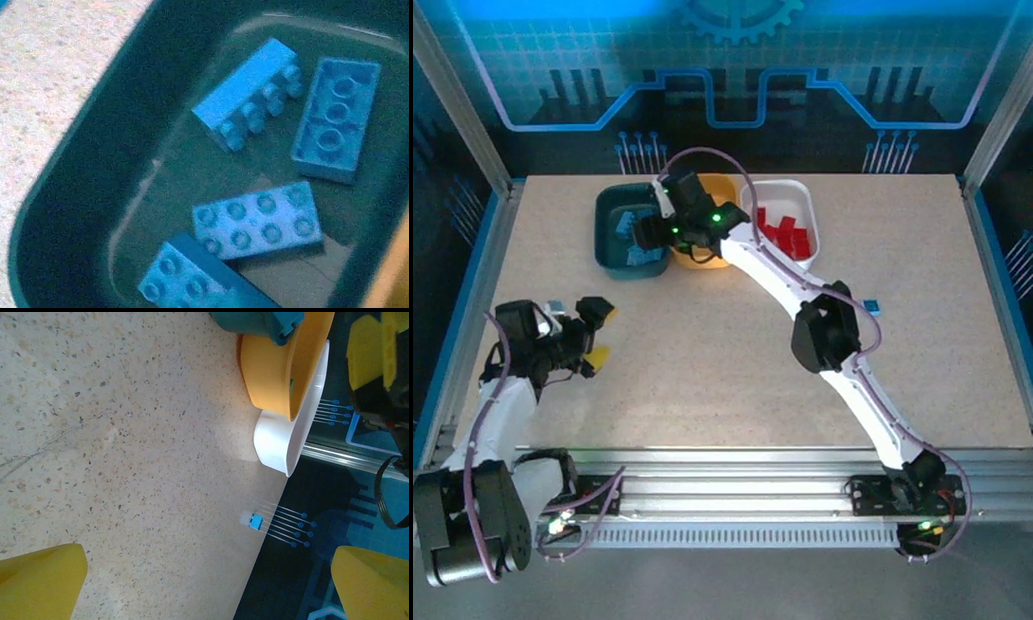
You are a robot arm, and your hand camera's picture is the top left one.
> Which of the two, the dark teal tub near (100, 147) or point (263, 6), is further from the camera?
Point (263, 6).
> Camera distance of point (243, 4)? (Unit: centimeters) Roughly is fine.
27 cm.
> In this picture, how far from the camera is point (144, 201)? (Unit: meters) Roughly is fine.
0.26 m.
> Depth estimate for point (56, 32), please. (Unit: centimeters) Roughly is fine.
36 cm.
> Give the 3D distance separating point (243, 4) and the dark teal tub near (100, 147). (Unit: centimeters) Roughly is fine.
13 cm.
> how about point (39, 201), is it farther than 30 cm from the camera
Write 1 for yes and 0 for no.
0
